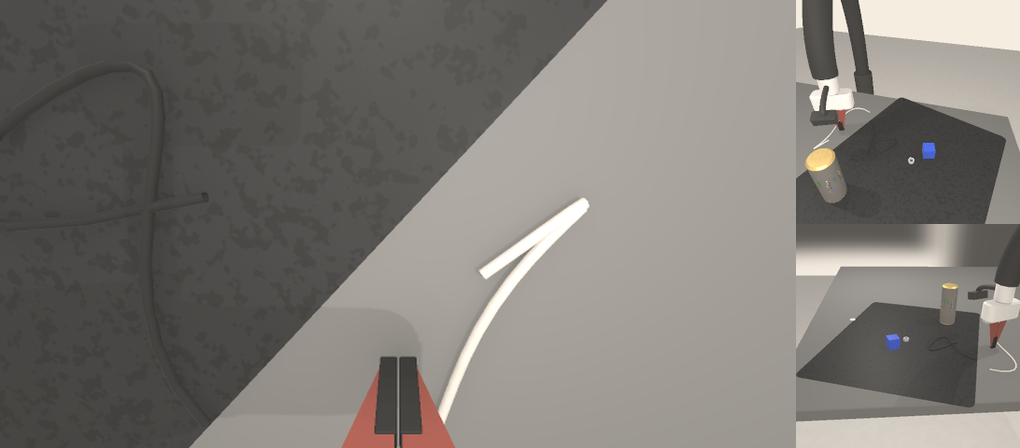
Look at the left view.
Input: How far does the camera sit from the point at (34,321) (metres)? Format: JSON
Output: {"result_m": 0.138}
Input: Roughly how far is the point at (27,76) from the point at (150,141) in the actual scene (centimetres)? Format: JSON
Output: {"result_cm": 5.0}
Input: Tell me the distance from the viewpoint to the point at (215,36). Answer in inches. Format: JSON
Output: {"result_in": 4.3}
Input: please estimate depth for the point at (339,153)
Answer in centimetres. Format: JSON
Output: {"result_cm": 11.8}
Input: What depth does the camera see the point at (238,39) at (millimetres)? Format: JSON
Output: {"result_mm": 110}
